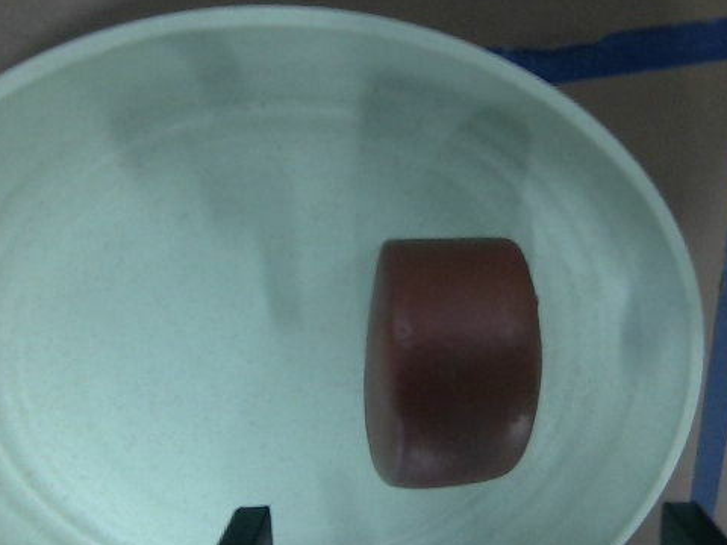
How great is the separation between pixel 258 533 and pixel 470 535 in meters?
0.10

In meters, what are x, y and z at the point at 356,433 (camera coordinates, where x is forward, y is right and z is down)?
(0.196, -0.002, 0.045)

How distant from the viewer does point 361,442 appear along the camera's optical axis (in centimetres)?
19.7

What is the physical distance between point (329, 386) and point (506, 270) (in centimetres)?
6.3

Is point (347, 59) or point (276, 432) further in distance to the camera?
point (276, 432)

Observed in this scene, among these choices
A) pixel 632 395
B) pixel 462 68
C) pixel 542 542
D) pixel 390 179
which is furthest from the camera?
pixel 542 542

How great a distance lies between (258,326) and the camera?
0.580 ft

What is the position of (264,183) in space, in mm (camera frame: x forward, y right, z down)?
(159, -22, -20)

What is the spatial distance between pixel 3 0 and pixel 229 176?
5.4cm

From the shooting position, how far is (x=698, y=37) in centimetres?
15.5

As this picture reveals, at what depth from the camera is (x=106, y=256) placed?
0.538 ft

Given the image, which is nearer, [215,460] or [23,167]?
[23,167]

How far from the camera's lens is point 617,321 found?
0.18m

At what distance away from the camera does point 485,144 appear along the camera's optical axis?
0.503ft

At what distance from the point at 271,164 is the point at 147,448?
88 mm

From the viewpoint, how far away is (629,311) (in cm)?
17.3

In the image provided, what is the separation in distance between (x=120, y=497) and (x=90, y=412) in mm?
30

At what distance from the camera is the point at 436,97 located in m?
0.14

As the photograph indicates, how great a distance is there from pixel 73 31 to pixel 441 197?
84 mm

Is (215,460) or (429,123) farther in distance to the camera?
(215,460)

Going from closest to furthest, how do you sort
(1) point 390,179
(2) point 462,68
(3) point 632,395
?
(2) point 462,68
(1) point 390,179
(3) point 632,395

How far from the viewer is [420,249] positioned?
6.06 inches

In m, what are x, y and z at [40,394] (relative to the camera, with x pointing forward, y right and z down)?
(0.179, -0.080, 0.030)
